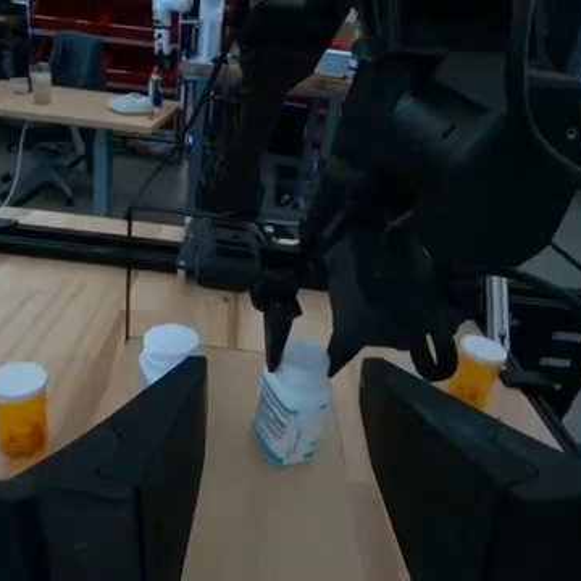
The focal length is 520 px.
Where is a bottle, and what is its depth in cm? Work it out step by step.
Position in the image: (294, 402)
Opposite edges: (283, 464), (303, 342)
Apparent size = sqrt((303 - 283)^2 + (464 - 342)^2) = 124 px
Physical size ≈ 9.3 cm
Distance from the camera = focal length * physical size / apparent size = 520 * 9.3 / 124 = 39.0 cm
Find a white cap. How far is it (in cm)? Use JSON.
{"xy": [13, 381], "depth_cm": 40.8}
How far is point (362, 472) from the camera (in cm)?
45.9
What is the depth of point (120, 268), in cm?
75.9
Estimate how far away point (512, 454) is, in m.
0.07
